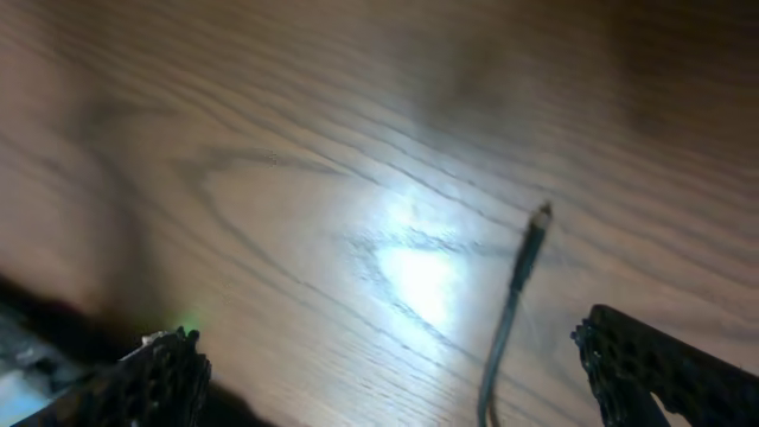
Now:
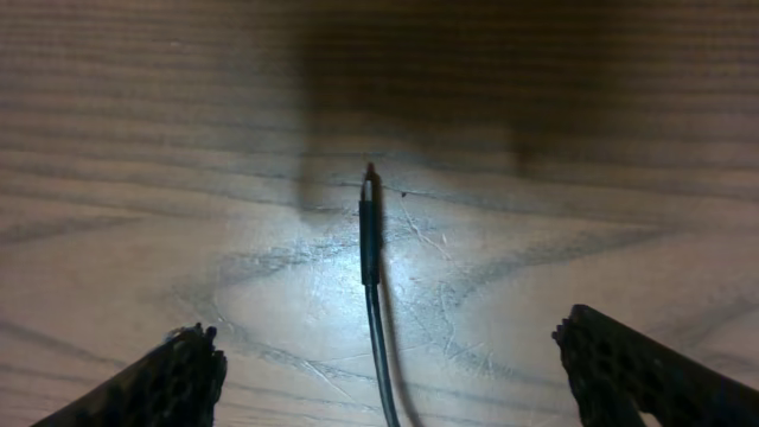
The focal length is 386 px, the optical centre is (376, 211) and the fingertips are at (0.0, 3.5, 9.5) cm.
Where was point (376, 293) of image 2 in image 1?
[516, 300]
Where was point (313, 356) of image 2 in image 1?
[432, 321]
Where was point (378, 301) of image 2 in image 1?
[515, 307]
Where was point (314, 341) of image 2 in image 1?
[439, 311]
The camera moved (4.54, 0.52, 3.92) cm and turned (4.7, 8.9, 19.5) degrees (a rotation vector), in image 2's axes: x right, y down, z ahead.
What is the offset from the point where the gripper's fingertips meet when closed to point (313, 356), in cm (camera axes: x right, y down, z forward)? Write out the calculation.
Match in image 1: (432, 321)
Lens distortion: small
With the camera's turn undone = (432, 321) rotated by (-4.7, -8.9, -19.5) degrees = (412, 338)
Shift in x = 412 - 313 = 99 px
Pixels from centre = 412 - 376 = 36 px
Depth = (focal length × move right - pixels from centre × move ahead) / shift = (386 × 4.54 - 36 × 3.92) / 99 = (1752.44 - 141.12) / 99 = 1611.32 / 99 = 16.3 cm
Right of the camera = (x - centre x) × depth / focal length = (313 - 376) × 16.3 / 386 = -2.7 cm
Down from the camera = (y - centre y) × depth / focal length = (356 - 211) × 16.3 / 386 = 6.1 cm
Offset = (right, down, depth) - fingertips = (-2.7, 6.1, 16.3) - (0.0, 3.5, 9.5) = (-2.7, 2.6, 6.8) cm
Is that point where the fingertips would close? no
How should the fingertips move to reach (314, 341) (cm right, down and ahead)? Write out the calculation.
Match in image 1: (439, 311)
Lens distortion: small
With the camera's turn undone = (439, 311) rotated by (-4.7, -8.9, -19.5) degrees = (415, 326)
Shift in x = 415 - 314 = 101 px
Pixels from centre = 415 - 376 = 39 px
Depth = (focal length × move right - pixels from centre × move ahead) / shift = (386 × 4.54 - 39 × 3.92) / 101 = (1752.44 - 152.88) / 101 = 1599.56 / 101 = 15.8 cm
Right of the camera = (x - centre x) × depth / focal length = (314 - 376) × 15.8 / 386 = -2.5 cm
Down from the camera = (y - centre y) × depth / focal length = (341 - 211) × 15.8 / 386 = 5.3 cm
Offset = (right, down, depth) - fingertips = (-2.5, 5.3, 15.8) - (0.0, 3.5, 9.5) = (-2.5, 1.8, 6.3) cm
Is that point where the fingertips would close? no
